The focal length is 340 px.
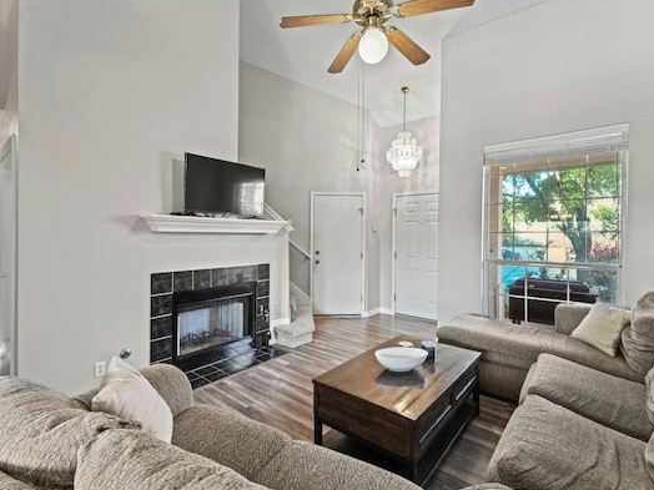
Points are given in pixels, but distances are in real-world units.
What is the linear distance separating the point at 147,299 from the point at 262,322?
1.36m

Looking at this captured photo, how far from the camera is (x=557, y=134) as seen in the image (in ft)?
11.0

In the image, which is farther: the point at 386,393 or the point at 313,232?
the point at 313,232

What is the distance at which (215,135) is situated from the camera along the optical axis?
3412mm

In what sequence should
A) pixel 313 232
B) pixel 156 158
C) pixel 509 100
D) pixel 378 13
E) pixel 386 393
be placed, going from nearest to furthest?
pixel 386 393 → pixel 378 13 → pixel 156 158 → pixel 509 100 → pixel 313 232

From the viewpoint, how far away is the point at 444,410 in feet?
6.62

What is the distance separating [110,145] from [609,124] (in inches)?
166

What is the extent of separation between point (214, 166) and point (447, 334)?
265cm

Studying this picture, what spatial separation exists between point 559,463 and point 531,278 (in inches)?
105

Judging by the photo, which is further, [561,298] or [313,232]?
[313,232]

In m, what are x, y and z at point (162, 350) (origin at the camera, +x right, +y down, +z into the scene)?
(-1.46, 0.94, 3.04)

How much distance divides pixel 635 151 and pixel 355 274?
3607 mm

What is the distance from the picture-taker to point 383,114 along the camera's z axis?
5.68 metres

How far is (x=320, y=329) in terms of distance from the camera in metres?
4.71

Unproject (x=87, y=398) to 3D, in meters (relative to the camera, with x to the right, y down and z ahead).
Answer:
(-1.03, 0.66, 1.47)

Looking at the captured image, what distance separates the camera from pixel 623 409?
183cm

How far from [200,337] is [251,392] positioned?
39.6 inches

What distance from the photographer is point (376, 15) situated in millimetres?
2247

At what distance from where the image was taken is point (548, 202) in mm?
3479

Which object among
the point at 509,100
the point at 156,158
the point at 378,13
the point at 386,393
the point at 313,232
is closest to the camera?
the point at 386,393

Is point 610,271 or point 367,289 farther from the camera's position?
point 367,289

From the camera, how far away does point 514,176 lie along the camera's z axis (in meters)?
3.65

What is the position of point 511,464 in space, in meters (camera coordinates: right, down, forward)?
(0.67, 0.81, 1.30)
